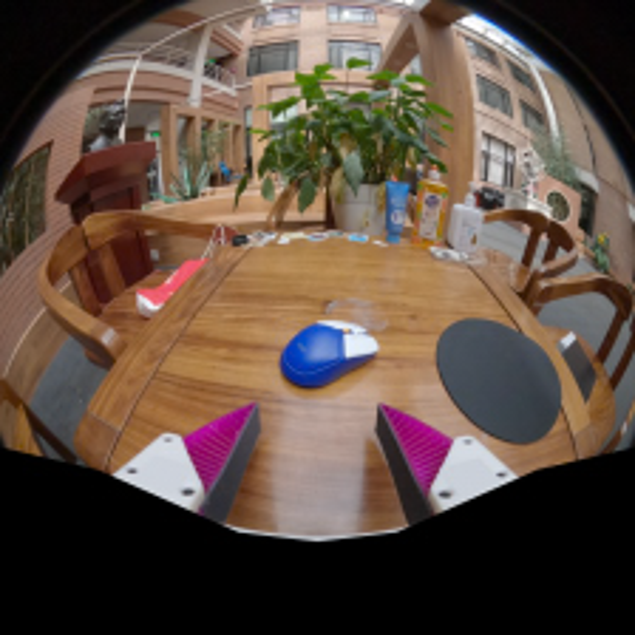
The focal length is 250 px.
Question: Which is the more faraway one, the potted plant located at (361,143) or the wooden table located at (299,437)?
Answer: the potted plant

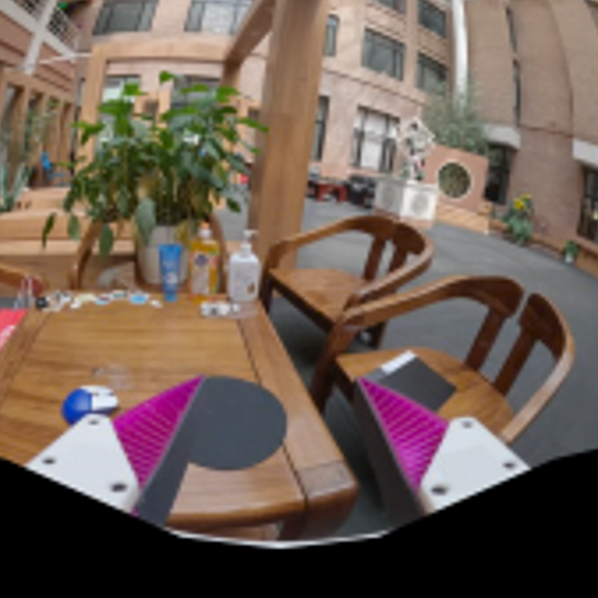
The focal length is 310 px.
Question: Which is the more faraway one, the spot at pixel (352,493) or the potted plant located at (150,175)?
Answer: the potted plant located at (150,175)

